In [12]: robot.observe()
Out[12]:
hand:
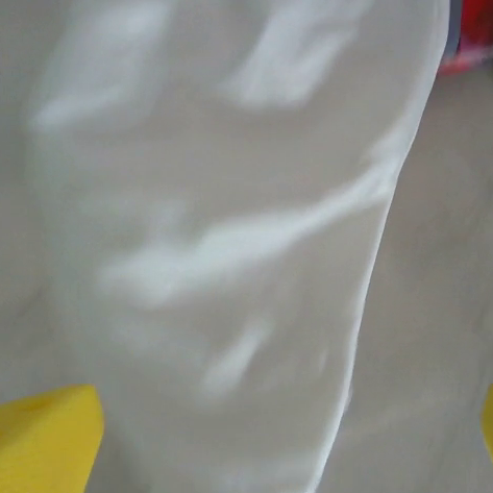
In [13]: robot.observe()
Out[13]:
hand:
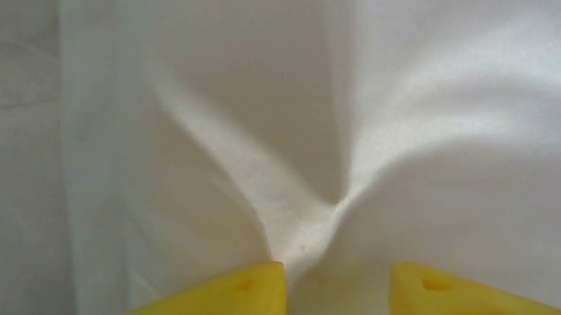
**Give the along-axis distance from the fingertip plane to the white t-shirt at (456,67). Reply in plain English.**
Roughly 0.060 metres ahead of the tips.

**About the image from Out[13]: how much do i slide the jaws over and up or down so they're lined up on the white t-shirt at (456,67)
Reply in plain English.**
0.036 metres to the right and 0.025 metres up in the gripper's frame.

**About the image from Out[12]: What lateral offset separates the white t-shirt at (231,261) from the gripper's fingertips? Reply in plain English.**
Roughly 0.025 metres to the left for the white t-shirt at (231,261).

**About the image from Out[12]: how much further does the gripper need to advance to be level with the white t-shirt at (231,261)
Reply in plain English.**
0.094 metres.

